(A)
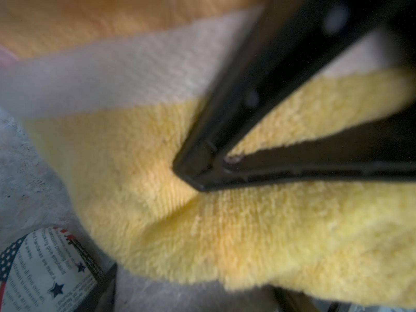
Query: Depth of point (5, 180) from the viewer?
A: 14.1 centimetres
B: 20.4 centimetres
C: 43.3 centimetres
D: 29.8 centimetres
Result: A
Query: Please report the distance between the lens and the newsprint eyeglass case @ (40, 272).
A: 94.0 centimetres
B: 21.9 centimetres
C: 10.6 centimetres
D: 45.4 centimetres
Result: C
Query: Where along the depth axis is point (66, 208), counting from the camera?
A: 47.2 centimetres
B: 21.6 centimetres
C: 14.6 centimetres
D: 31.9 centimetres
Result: C
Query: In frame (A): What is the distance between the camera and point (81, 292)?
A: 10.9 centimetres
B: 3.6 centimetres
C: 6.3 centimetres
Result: A
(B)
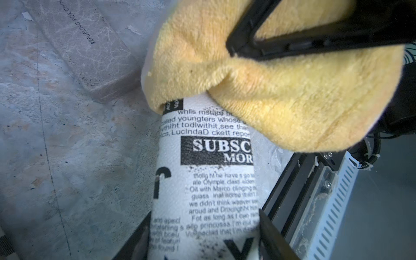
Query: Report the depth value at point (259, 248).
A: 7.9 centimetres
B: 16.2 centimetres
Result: A
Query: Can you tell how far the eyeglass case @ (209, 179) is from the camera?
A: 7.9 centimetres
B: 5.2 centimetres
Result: A
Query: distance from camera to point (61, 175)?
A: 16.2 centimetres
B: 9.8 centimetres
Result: A
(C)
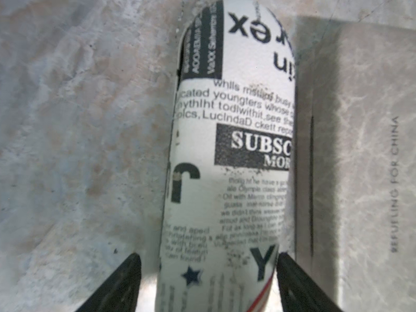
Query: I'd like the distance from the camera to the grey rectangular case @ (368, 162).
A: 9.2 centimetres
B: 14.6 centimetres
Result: A
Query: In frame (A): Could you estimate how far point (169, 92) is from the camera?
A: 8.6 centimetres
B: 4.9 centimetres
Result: B
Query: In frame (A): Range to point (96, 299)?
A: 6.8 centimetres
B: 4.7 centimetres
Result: A
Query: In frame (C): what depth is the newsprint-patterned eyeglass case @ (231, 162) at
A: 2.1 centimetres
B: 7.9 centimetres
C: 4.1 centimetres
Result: B
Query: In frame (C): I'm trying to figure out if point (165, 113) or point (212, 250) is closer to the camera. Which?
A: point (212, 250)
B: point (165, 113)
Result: A
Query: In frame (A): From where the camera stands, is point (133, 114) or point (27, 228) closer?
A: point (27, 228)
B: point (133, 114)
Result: B
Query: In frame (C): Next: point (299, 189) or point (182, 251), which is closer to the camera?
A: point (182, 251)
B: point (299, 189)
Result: A
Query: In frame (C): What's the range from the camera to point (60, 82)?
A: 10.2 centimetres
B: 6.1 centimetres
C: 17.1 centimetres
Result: A
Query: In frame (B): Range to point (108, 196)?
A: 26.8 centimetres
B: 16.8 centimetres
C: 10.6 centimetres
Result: B
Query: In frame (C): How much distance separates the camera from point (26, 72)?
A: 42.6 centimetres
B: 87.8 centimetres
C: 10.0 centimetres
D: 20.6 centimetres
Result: C
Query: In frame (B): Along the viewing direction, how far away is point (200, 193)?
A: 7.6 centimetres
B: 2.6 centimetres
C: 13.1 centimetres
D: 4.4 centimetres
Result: A
